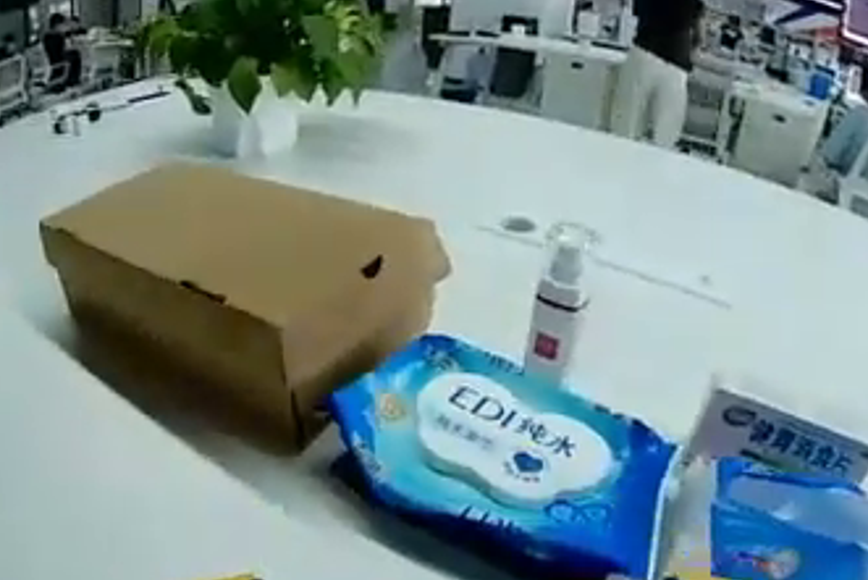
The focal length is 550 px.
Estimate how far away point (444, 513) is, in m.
0.246
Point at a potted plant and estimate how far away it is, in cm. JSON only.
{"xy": [268, 38], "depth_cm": 63.9}
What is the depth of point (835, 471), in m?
0.266
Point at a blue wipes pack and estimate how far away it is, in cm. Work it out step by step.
Position in the image: (462, 442)
Endpoints: (336, 392), (654, 508)
Apparent size = sqrt((654 - 336)**2 + (508 - 392)**2) = 338 px
Actual size ~ 17.2 cm
Distance from the camera = focal length * actual size / apparent size = 550 * 17.2 / 338 = 28.0 cm
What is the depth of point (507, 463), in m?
0.269
